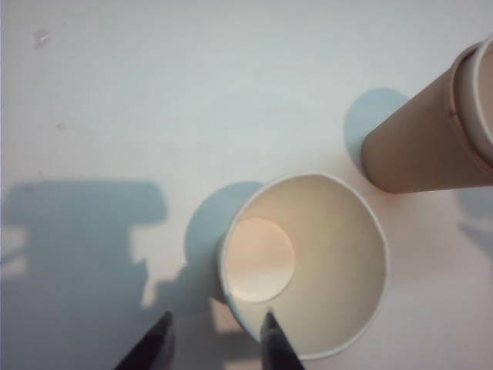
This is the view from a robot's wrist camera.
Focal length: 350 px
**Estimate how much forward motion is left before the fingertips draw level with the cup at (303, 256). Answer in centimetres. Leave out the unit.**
10.8

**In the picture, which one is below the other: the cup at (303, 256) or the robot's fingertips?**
the robot's fingertips

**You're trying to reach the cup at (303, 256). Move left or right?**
right

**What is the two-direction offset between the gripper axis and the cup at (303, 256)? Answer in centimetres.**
4.0 right and 6.7 down

